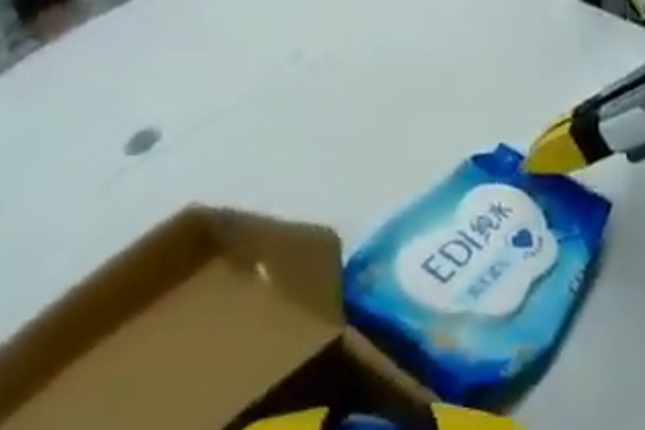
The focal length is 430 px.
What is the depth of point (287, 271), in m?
0.197
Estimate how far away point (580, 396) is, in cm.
22.0
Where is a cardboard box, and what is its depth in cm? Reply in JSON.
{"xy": [211, 328], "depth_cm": 23.7}
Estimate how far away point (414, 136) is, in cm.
37.7
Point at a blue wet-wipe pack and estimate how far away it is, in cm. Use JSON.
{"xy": [467, 287], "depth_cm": 22.8}
